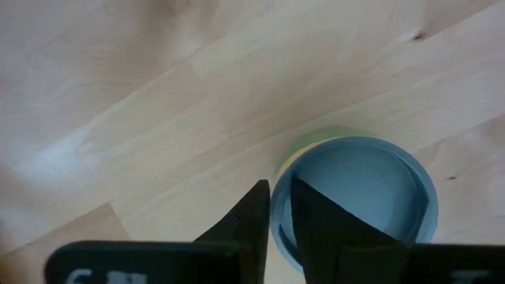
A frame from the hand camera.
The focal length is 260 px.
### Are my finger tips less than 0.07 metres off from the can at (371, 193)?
Yes

